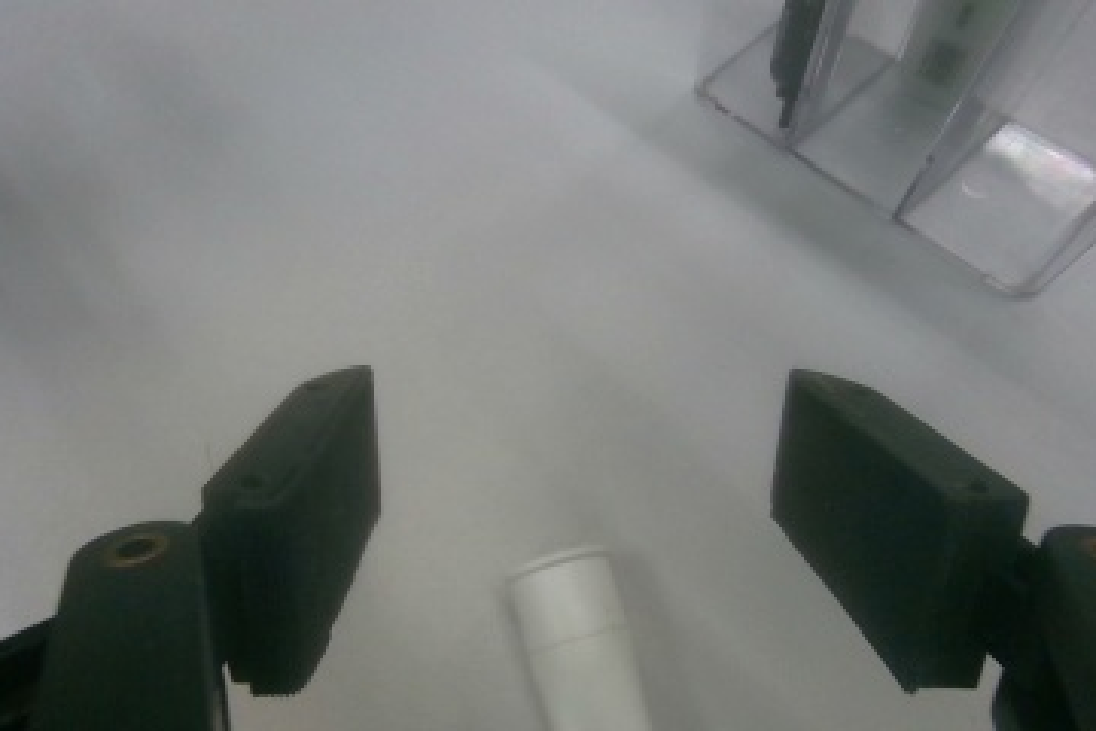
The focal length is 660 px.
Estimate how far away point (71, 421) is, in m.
0.21
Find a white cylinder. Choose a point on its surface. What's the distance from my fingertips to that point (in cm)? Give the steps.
Where the fingertips would meet: pixel (569, 404), depth ≈ 11.2 cm
White cylinder: pixel (567, 613), depth ≈ 14.6 cm
Ahead = object depth − fingertip depth = 14.6 − 11.2 = 3.4 cm
Right of the fingertips ≈ 0.2 cm
Down from the fingertips ≈ 4.8 cm
Total distance = √(ahead² + right² + down²) = √(3.4² + 0.2² + 4.8²) = 5.9 cm
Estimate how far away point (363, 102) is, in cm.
25.9
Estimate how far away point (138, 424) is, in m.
0.21
